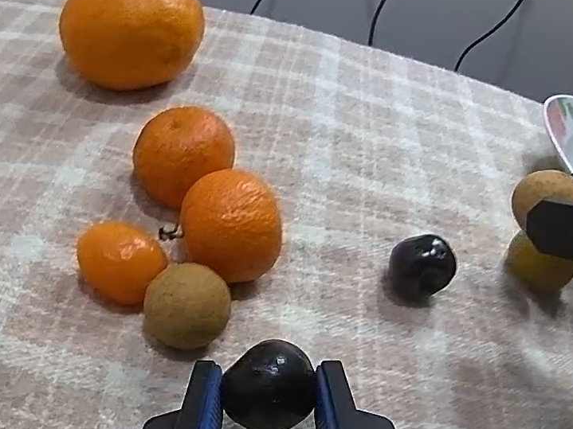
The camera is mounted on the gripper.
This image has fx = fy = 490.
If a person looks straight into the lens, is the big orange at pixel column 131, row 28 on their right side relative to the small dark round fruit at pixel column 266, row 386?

Yes.

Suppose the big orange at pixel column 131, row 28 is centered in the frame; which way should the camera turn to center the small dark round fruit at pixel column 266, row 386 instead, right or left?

Right.

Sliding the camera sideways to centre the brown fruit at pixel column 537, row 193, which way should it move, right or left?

Right.

